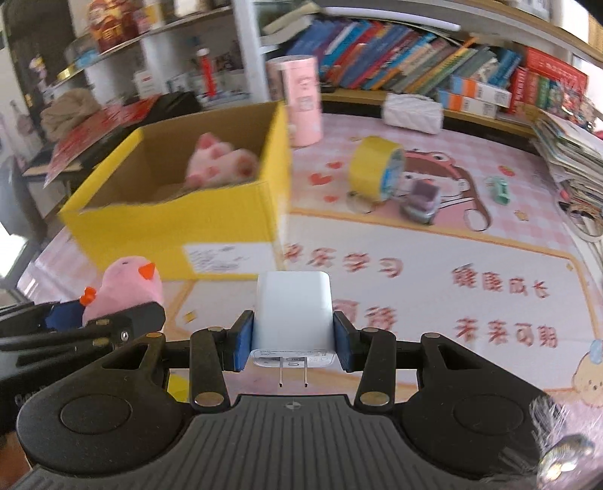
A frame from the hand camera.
Using depth, how far is the pink cylinder at (302,100) from the white plug charger at (294,311)? (Unit: inches) Leave out the unit. 16
Using depth, how far is the box at (181,222) from the white pouch at (413,107)? (Unit: inches) Leave out the unit. 19
Using depth, how far is the small toy car at (420,202) from the chick at (128,288)? (Unit: inches) Leave out the unit. 12
Using depth, how far is the yellow tape roll at (375,173) from the green clip at (499,189)? (Unit: inches) Leave out the unit. 9
